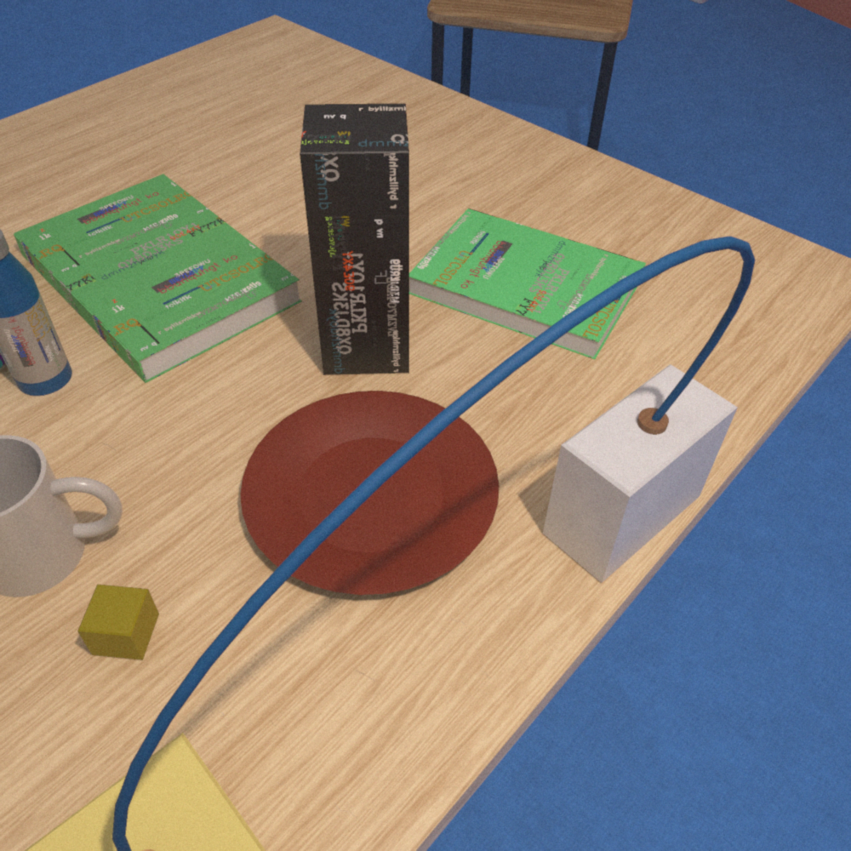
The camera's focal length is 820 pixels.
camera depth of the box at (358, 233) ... 0.600m.
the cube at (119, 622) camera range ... 0.507m.
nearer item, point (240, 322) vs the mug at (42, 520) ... The mug at (42, 520).
